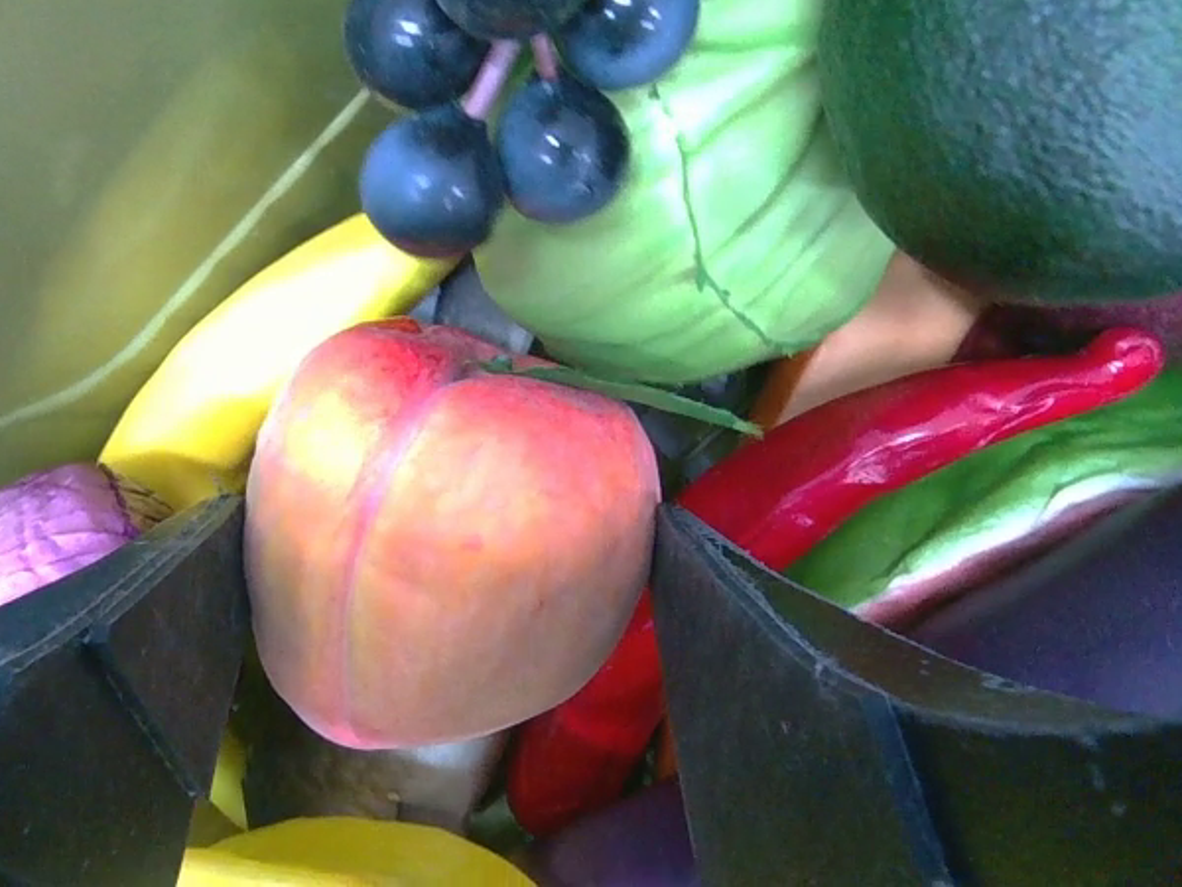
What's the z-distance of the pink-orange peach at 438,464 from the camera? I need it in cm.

12.0 centimeters.

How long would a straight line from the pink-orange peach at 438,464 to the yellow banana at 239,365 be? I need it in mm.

77 millimeters.

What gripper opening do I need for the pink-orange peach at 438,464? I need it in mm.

63 millimeters.

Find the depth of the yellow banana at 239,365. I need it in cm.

18.1 centimeters.

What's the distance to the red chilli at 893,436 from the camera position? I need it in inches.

5.2 inches.

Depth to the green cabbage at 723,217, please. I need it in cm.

12.2 centimeters.

